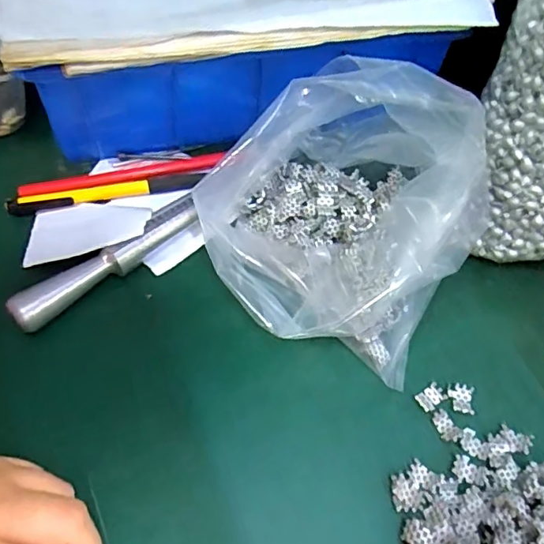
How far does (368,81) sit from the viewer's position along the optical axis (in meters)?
0.285

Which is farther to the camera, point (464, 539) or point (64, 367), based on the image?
point (64, 367)

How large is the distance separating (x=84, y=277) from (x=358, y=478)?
186mm

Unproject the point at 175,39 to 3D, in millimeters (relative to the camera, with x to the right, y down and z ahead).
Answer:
(-53, -127, 288)

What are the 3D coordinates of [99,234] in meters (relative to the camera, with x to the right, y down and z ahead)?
(-0.101, -0.022, 0.309)

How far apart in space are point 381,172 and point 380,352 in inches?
4.21

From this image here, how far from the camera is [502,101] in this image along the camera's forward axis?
305mm

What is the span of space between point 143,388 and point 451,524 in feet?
0.568

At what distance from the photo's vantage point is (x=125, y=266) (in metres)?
0.316

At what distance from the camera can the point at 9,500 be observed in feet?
0.705

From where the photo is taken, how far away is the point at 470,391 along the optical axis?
0.972ft

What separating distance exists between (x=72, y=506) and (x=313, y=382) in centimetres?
13.5

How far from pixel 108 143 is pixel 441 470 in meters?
0.317

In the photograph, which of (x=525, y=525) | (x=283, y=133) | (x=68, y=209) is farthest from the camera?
(x=68, y=209)

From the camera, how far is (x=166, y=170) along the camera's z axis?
362 mm

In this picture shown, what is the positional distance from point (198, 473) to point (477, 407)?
0.510 ft

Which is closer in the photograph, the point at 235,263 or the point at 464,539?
the point at 464,539

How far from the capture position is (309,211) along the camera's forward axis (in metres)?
0.313

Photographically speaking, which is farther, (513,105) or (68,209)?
(68,209)

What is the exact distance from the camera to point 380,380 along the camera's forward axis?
0.296 metres

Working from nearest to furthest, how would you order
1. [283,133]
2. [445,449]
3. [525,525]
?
1. [525,525]
2. [445,449]
3. [283,133]

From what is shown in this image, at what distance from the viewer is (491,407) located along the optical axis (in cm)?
29.3

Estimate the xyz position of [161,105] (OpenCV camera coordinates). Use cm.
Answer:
(-8.1, -12.2, 38.6)
